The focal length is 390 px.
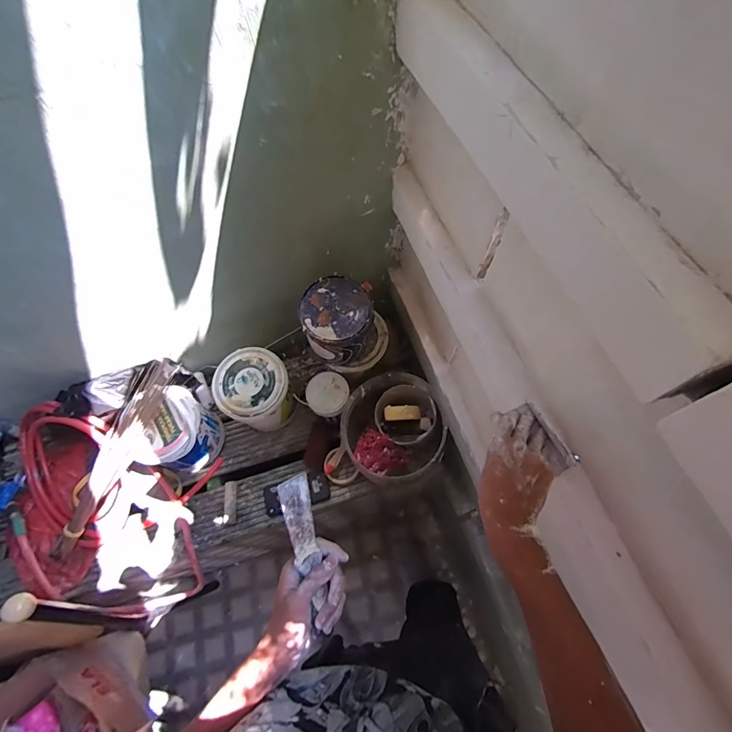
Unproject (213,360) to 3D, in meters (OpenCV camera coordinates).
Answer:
(-0.426, -0.016, 1.089)

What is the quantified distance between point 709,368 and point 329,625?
0.42 metres

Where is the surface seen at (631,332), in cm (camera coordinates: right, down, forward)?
(21.0, -2.6, 30.9)

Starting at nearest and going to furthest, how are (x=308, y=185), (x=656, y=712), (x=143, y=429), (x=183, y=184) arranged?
(x=656, y=712)
(x=183, y=184)
(x=308, y=185)
(x=143, y=429)

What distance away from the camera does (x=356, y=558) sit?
54.76 inches

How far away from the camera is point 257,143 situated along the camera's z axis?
0.62 meters

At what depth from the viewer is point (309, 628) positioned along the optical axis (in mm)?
415

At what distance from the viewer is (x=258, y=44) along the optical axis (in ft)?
1.68

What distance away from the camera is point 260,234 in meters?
0.78

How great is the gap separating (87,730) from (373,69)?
50.51 inches

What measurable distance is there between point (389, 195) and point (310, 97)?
0.24 metres

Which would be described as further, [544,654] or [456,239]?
[456,239]

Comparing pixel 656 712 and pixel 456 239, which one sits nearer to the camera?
pixel 656 712

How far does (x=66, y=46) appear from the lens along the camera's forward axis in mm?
454

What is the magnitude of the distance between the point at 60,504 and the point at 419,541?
1109 millimetres

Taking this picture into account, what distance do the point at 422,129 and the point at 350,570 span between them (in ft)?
4.41

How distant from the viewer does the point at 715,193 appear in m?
0.26

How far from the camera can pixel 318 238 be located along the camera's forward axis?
0.84 meters

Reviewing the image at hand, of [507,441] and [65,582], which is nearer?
[507,441]

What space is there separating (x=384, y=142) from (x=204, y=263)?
423 mm

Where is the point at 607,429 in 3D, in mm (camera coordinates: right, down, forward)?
(277, 73, 448)

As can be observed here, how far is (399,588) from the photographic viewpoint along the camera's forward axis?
139.0cm

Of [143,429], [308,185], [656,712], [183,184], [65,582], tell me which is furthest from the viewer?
[65,582]
